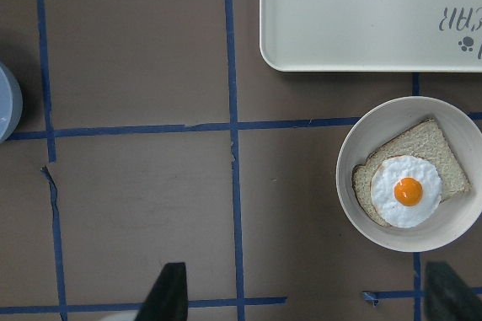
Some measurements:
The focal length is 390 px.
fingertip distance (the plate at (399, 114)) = 0.378 meters
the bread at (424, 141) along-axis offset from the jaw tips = 0.340 meters
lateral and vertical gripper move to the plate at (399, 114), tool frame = right by 0.147 meters, then up by 0.042 meters
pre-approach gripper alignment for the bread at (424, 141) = right by 0.178 meters, then up by 0.008 meters
